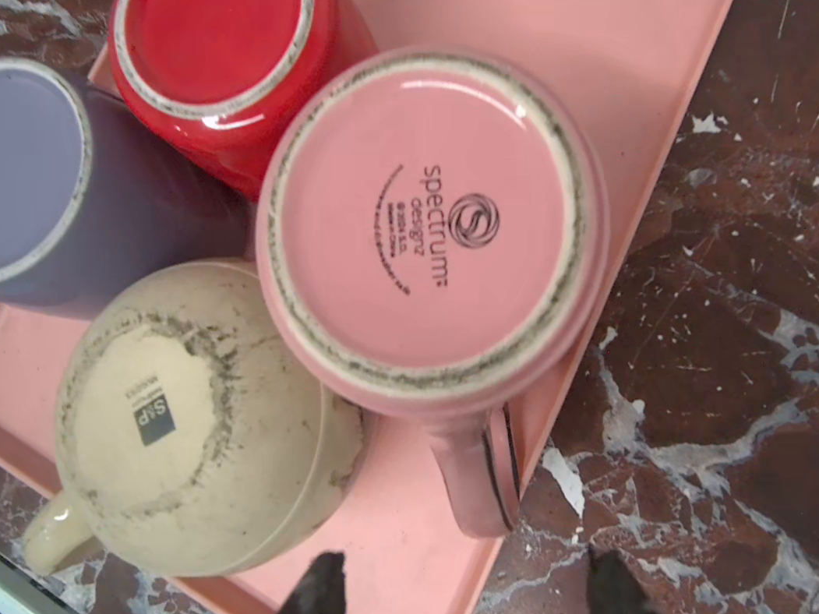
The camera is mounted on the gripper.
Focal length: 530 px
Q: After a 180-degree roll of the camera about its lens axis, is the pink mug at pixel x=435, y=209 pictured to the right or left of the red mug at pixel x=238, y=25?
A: left
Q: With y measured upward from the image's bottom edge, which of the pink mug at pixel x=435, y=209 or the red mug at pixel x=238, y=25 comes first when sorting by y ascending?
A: the pink mug
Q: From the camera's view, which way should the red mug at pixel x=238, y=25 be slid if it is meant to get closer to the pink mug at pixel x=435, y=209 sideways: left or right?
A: right
